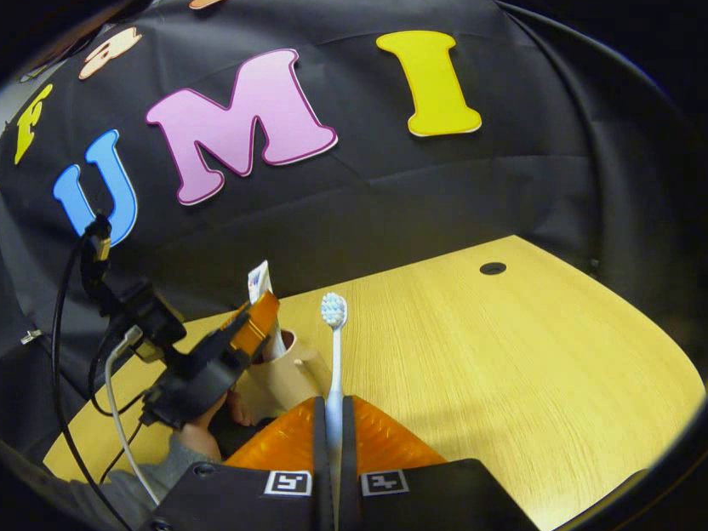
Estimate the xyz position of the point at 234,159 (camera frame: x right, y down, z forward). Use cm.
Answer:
(-23.0, -24.1, 46.5)

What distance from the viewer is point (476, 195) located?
507mm

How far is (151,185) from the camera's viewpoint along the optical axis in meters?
0.471

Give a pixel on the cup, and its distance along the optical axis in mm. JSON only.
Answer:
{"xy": [281, 372], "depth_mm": 268}

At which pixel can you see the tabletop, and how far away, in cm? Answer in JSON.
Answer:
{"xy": [508, 363], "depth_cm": 25.0}

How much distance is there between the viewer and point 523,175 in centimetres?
47.1

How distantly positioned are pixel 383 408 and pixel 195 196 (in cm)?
56.1

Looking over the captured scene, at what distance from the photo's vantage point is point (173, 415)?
15.2cm

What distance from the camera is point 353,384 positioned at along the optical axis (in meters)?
0.310

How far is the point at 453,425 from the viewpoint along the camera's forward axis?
20.4cm

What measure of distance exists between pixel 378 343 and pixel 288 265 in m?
0.319

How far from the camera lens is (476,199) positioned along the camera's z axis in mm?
512

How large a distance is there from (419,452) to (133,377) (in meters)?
0.715

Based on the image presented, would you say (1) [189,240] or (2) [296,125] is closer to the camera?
(2) [296,125]

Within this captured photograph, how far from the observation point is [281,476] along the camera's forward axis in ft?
0.187

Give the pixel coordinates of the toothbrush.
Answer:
(334, 363)

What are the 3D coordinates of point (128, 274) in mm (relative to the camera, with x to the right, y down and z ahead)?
(-595, 19, 540)

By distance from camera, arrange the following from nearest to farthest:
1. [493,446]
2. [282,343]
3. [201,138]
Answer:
1. [493,446]
2. [282,343]
3. [201,138]

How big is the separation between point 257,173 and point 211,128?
153mm

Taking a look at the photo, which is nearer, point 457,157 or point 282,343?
point 282,343
